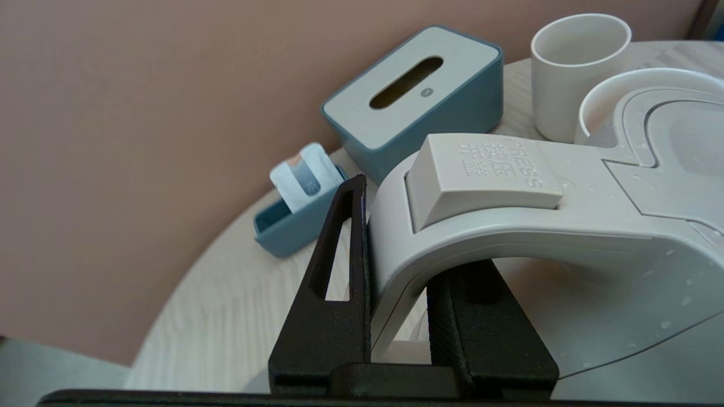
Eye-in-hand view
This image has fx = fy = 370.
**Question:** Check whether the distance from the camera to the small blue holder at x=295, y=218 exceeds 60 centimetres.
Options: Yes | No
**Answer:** No

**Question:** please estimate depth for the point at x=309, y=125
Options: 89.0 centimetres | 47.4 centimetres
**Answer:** 47.4 centimetres

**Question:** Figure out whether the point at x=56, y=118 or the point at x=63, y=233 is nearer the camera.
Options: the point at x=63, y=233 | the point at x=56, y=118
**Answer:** the point at x=56, y=118

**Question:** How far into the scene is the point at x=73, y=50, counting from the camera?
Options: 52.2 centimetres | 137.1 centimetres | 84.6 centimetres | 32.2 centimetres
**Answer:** 32.2 centimetres

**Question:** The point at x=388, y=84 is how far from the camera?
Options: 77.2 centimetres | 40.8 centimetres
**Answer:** 40.8 centimetres

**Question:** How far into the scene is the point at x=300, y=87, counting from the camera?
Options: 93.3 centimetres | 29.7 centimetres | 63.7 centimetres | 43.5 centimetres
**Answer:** 43.5 centimetres

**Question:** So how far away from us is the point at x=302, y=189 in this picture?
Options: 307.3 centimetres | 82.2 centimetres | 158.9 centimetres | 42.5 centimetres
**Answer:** 42.5 centimetres

